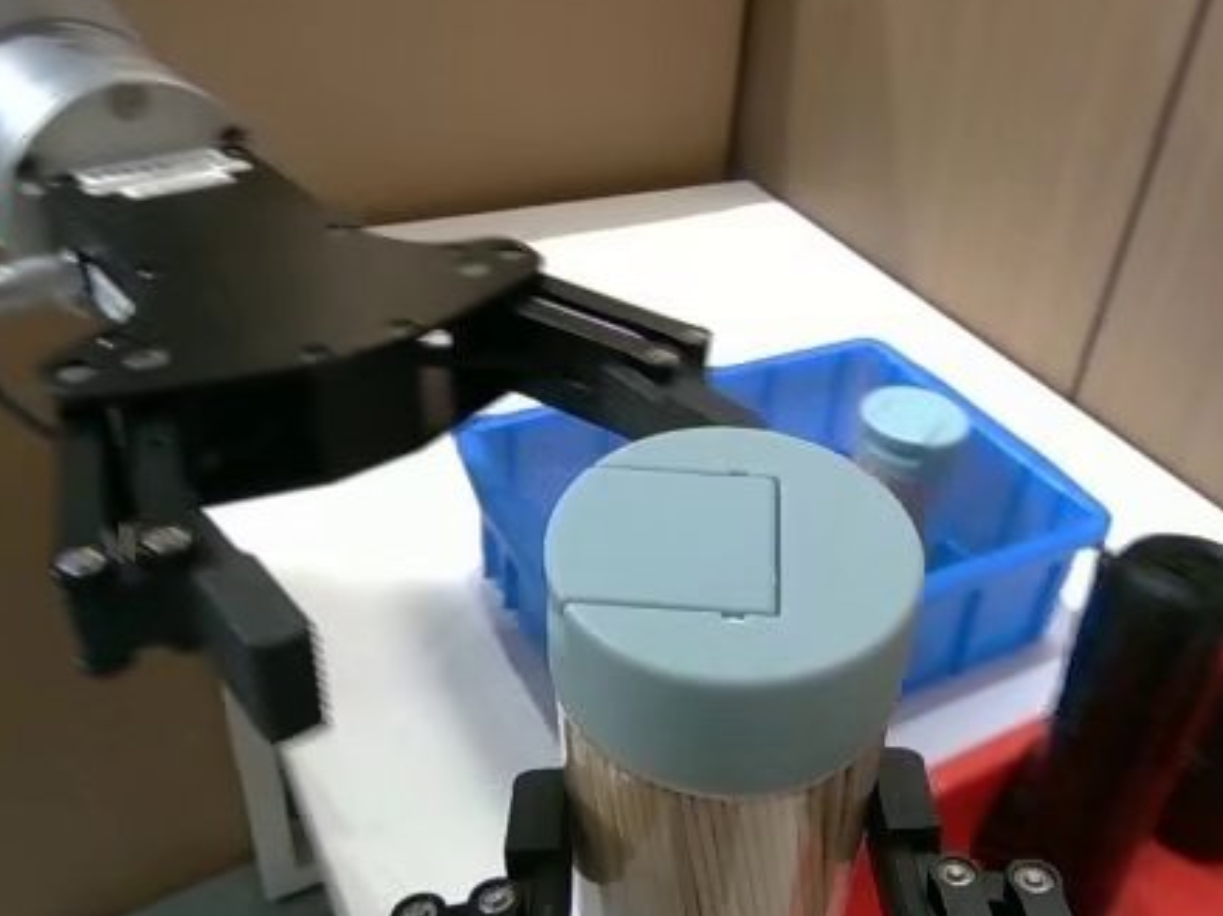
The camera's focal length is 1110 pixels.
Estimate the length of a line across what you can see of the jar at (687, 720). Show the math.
Physical size ≈ 4.0 cm
Endpoints: (559, 720), (889, 720)
Size in the image = 889 − 559 = 330 px
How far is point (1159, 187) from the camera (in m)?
0.604
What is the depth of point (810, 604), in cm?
12.5
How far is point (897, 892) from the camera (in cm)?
14.2
